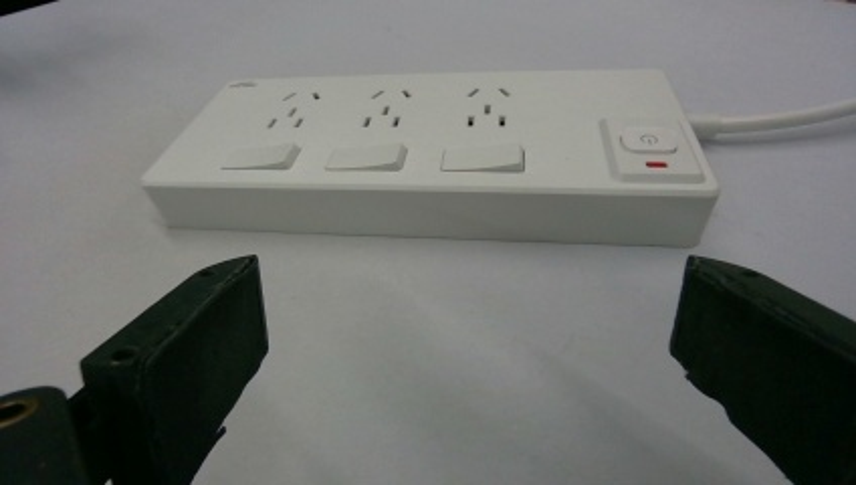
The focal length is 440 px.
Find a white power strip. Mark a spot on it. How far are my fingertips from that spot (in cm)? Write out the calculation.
Where the fingertips would meet: at (462, 267), depth: about 11.2 cm
White power strip: at (497, 156), depth: about 15.7 cm
Forward = object depth - fingertip depth = 15.7 - 11.2 = 4.5 cm
Right of the fingertips: about 1.6 cm
Down from the fingertips: about -3.7 cm
Total distance = sqrt(forward^2 + right^2 + down^2) = sqrt(4.5^2 + 1.6^2 + (-3.7)^2) = 6.0 cm
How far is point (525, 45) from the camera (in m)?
0.276
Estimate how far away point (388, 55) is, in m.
0.285
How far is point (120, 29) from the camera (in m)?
0.379
